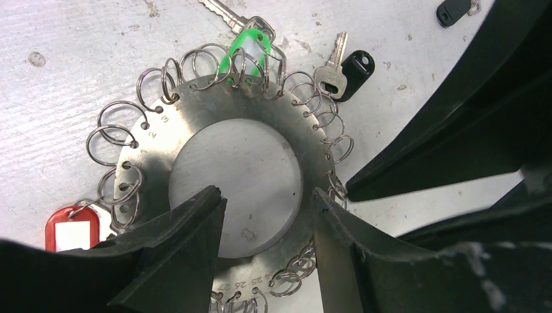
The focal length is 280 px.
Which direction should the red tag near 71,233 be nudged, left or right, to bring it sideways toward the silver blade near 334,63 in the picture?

Right

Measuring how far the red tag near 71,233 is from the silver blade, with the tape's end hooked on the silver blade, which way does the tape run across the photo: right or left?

Left

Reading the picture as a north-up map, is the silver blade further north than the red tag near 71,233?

Yes

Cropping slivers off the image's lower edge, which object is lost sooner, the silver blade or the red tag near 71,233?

The red tag

